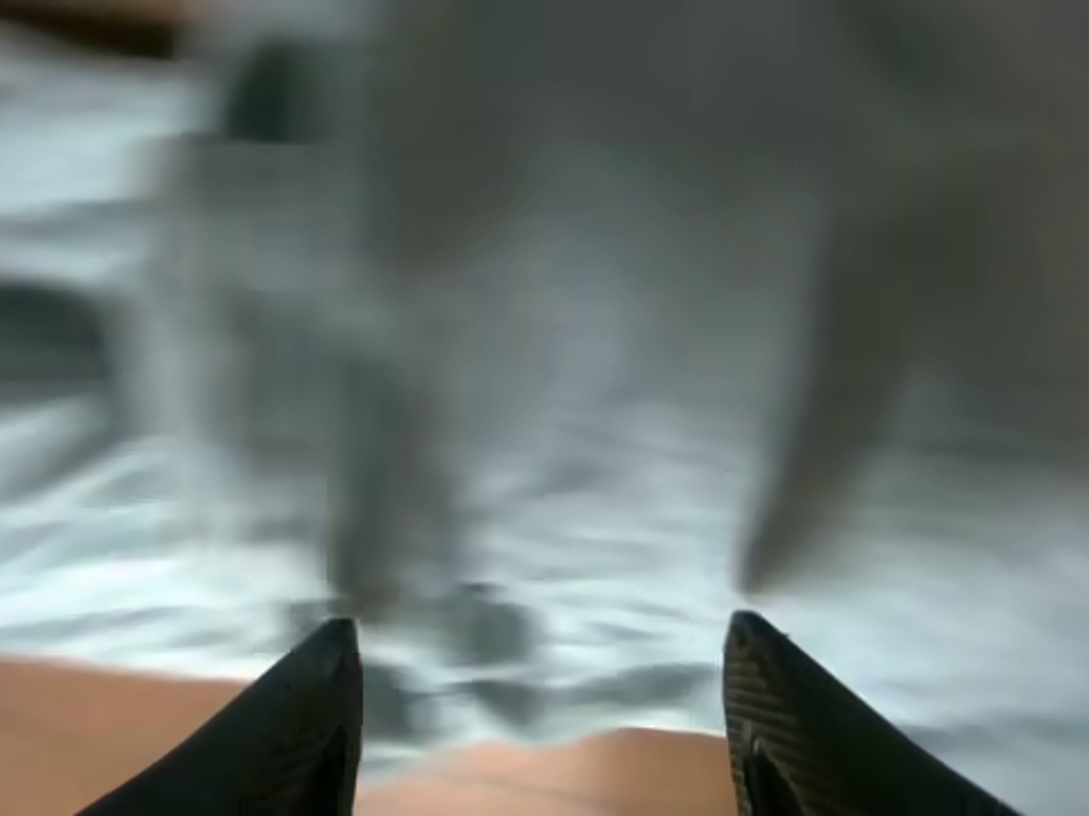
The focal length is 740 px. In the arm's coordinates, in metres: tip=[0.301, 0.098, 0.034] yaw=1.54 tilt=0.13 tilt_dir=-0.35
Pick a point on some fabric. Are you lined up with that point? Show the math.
Fabric: at (1010, 574)
Where the gripper would land: (549, 457)
Error right in the image ~ 0.087 m
Error up in the image ~ -0.019 m
Image right, in the arm's axes = (cos(yaw), sin(yaw)) = (cos(1.54), sin(1.54)) = (0.031, 1.000)
Image up, in the arm's axes = (-sin(yaw), cos(yaw)) = (-1.000, 0.031)
Move = error right * image right + error up * image up = 0.087 * (0.031, 1.000) + (-0.019) * (-1.000, 0.031) = (0.022, 0.086) m
Target = tip + move = (0.301, 0.098) + (0.022, 0.086) = (0.323, 0.184) m
Distance to move = sqrt(0.022**2 + 0.086**2) = 0.089 m
Lined up (within 0.02 m)? 0.089 >= 0.02, so no
